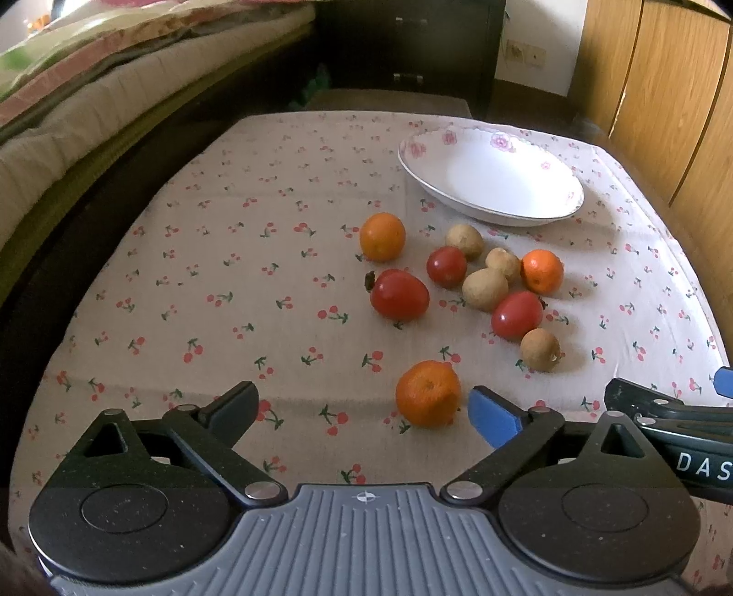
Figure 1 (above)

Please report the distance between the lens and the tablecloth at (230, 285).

About 234mm.

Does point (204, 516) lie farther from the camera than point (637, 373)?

no

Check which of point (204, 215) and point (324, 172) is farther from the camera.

That would be point (324, 172).

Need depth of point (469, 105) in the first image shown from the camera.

The depth is 951mm.

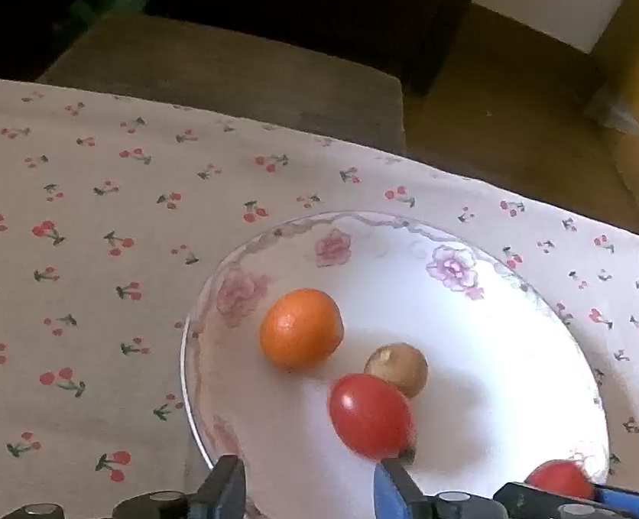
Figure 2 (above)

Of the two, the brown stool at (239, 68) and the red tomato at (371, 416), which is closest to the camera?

The red tomato.

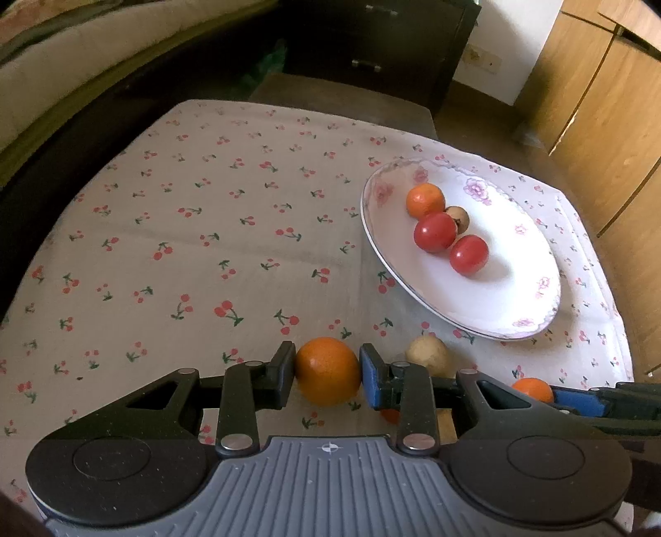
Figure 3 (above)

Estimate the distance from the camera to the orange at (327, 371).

Approximately 136mm.

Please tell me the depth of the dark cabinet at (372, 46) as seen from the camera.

It's roughly 739mm from the lens.

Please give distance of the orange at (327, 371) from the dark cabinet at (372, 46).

About 973mm.

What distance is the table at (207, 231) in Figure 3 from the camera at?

It's 215mm away.

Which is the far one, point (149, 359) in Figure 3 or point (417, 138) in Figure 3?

Point (417, 138) in Figure 3 sits farther back.

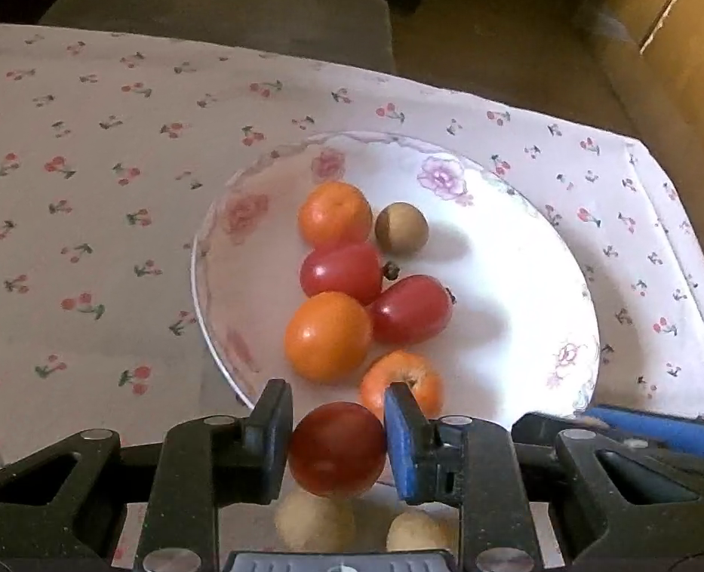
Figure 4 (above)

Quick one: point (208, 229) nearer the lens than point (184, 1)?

yes

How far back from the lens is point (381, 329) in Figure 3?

The camera is 200mm from point (381, 329) in Figure 3.

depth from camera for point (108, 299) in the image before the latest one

Point (108, 299) in the image before the latest one sits about 168mm away.

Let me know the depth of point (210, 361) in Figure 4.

229mm.

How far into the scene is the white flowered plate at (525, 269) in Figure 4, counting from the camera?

It's roughly 284mm from the lens.

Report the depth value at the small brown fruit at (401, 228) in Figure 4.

Around 265mm.

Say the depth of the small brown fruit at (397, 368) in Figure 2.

About 230mm from the camera.

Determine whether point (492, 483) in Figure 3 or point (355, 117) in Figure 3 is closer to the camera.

Point (492, 483) in Figure 3, I think.

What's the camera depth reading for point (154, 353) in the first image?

The camera is 196mm from point (154, 353) in the first image.

